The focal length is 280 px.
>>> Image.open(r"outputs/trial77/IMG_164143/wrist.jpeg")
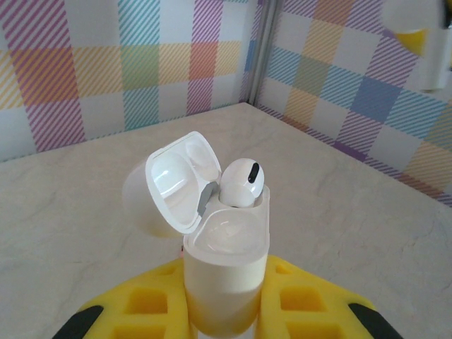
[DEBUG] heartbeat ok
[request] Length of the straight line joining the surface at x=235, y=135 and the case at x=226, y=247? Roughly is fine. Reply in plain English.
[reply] The 3D distance between the surface at x=235, y=135 and the case at x=226, y=247 comes to 595 mm.
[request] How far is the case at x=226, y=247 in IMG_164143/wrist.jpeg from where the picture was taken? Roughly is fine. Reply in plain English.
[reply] The depth of the case at x=226, y=247 in IMG_164143/wrist.jpeg is 67 mm.
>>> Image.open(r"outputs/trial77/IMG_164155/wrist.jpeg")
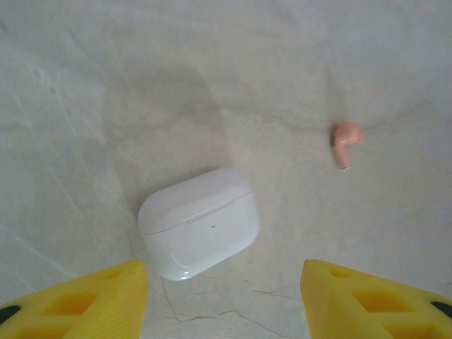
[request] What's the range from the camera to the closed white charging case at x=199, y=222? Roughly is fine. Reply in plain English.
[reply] The z-distance from the camera to the closed white charging case at x=199, y=222 is 126 mm.
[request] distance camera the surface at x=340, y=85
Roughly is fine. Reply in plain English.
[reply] The camera is separated from the surface at x=340, y=85 by 197 mm.
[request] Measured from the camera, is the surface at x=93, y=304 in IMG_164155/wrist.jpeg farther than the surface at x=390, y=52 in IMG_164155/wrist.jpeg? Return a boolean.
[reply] False
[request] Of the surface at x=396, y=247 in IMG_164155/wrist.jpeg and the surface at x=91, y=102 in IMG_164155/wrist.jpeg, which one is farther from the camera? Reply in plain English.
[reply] Of the surface at x=91, y=102 in IMG_164155/wrist.jpeg and the surface at x=396, y=247 in IMG_164155/wrist.jpeg, the more remote from the camera is the surface at x=396, y=247 in IMG_164155/wrist.jpeg.
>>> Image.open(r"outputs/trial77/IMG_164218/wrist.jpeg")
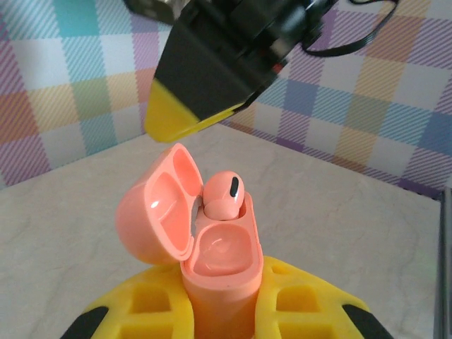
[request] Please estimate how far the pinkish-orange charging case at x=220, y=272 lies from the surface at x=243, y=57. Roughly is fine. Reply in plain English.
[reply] The Euclidean distance from the pinkish-orange charging case at x=220, y=272 to the surface at x=243, y=57 measures 129 mm.
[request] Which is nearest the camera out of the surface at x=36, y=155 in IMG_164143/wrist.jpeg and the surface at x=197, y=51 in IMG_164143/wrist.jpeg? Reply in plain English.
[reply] Between the surface at x=36, y=155 in IMG_164143/wrist.jpeg and the surface at x=197, y=51 in IMG_164143/wrist.jpeg, the one more in the foreground is the surface at x=36, y=155 in IMG_164143/wrist.jpeg.
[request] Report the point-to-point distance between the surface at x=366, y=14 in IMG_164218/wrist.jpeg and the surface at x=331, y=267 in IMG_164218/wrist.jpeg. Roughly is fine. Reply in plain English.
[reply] The actual distance between the surface at x=366, y=14 in IMG_164218/wrist.jpeg and the surface at x=331, y=267 in IMG_164218/wrist.jpeg is close to 555 mm.
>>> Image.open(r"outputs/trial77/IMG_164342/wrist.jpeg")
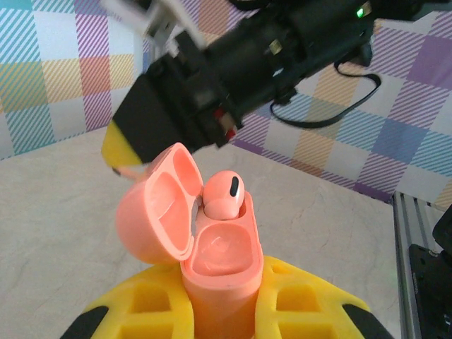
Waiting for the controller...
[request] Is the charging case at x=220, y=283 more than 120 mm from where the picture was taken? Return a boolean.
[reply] False
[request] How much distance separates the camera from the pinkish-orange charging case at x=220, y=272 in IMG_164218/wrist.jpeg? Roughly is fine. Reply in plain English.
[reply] In camera coordinates, the pinkish-orange charging case at x=220, y=272 in IMG_164218/wrist.jpeg has a depth of 69 mm.
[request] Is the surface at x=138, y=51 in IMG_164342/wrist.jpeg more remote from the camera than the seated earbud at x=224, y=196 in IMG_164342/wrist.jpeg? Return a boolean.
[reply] True
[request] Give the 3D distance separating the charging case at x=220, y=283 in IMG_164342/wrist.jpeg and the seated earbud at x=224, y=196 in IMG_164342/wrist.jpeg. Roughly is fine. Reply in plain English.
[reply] The Euclidean distance from the charging case at x=220, y=283 in IMG_164342/wrist.jpeg to the seated earbud at x=224, y=196 in IMG_164342/wrist.jpeg measures 35 mm.
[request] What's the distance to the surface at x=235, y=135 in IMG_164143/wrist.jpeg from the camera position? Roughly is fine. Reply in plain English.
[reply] The camera is separated from the surface at x=235, y=135 in IMG_164143/wrist.jpeg by 652 mm.
